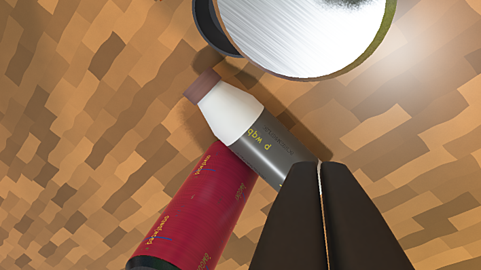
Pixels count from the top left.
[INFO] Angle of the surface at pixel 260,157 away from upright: 78°
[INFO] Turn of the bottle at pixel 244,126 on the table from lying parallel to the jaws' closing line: 42°
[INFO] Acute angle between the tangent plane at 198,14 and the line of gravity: 15°
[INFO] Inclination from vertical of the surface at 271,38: 90°
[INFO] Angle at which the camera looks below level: 49°
